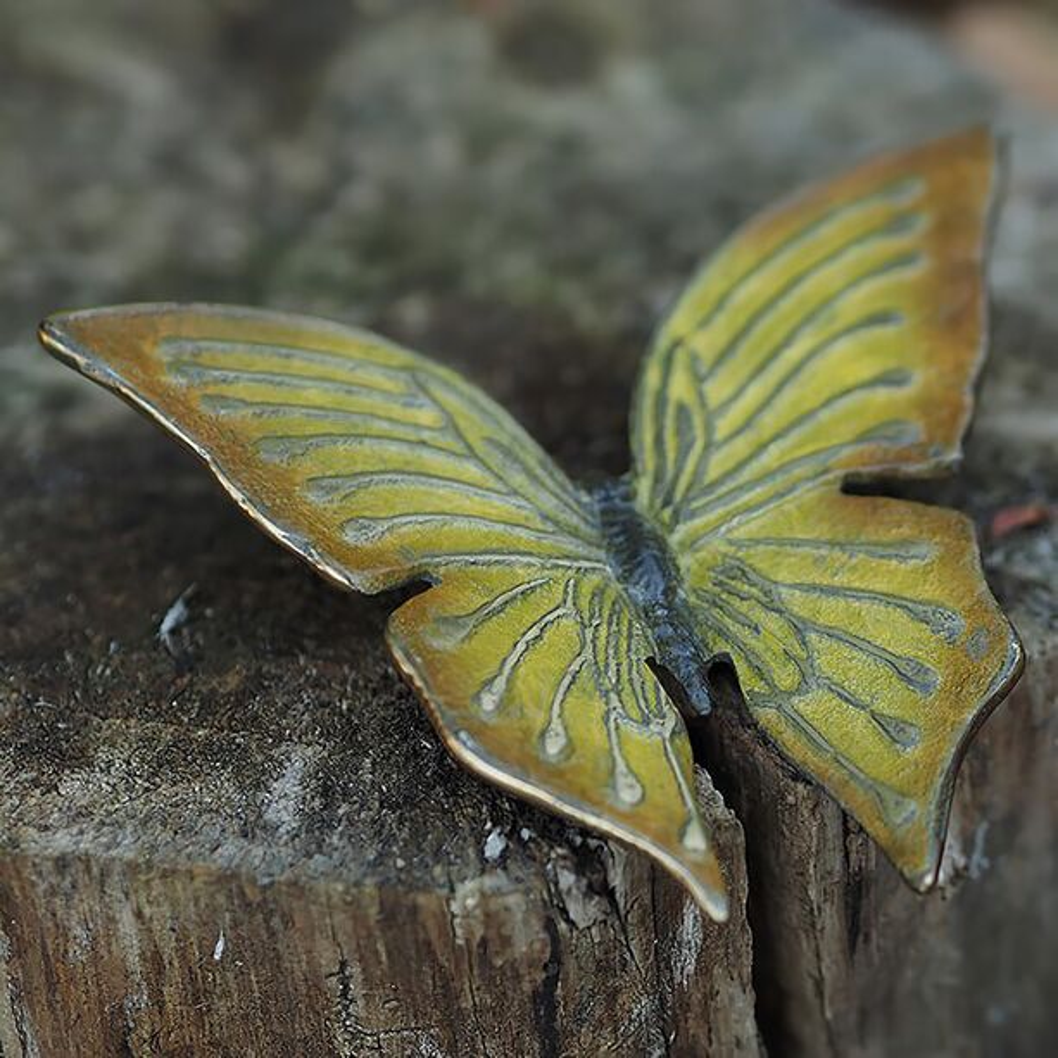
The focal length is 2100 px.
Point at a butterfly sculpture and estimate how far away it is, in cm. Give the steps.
Location: (656, 539)
Endpoints: (42, 339), (974, 546)
Span in pixels = √((974 - 42)² + (546 - 339)²) = 955 px
True span ≈ 8.8 cm
Depth = focal length × true span / span in pixels = 2100 × 8.8 / 955 = 19.4 cm
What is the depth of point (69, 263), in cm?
25.8
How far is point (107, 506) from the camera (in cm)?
21.9
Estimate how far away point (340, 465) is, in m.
0.192
